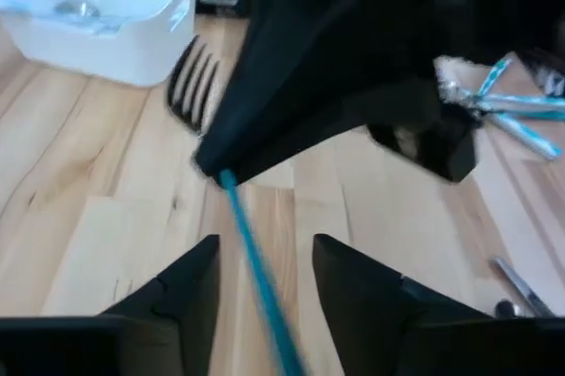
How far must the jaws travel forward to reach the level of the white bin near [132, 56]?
about 27.4 centimeters
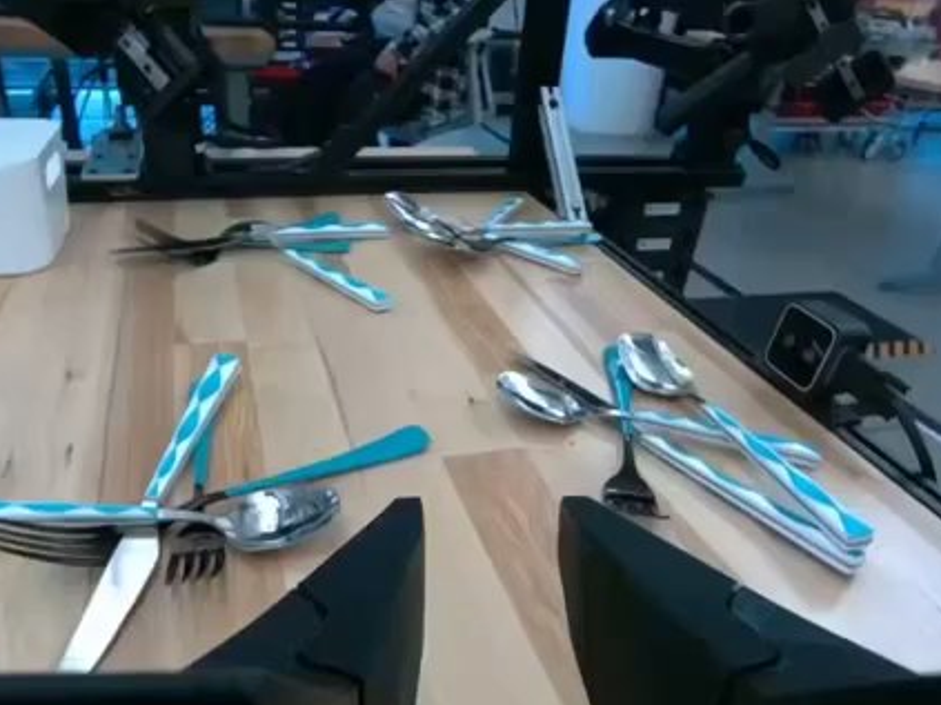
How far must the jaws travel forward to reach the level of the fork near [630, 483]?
about 22.7 centimeters
